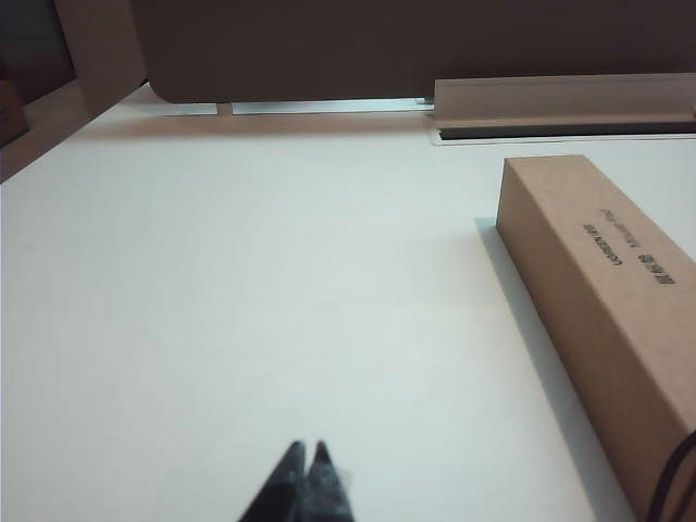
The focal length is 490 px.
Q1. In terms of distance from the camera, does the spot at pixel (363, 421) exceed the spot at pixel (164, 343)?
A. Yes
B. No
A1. B

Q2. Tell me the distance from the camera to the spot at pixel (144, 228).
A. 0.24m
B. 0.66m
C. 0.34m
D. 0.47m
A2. D

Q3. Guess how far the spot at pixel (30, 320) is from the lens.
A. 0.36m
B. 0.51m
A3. A

